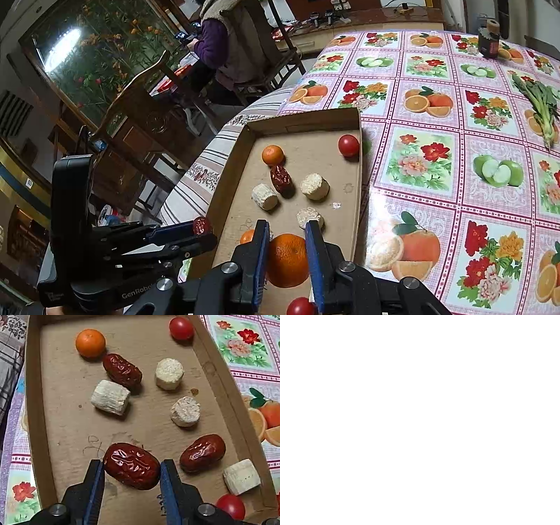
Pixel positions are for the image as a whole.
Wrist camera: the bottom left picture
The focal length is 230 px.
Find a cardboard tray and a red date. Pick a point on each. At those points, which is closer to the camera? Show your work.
Cardboard tray: pixel (220, 372), depth: about 25.1 cm
Red date: pixel (132, 465), depth: about 11.6 cm
Compare the depths: 11.6 < 25.1
Closer to the camera: red date
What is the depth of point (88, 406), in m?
0.23
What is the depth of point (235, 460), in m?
0.23
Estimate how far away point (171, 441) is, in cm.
22.9
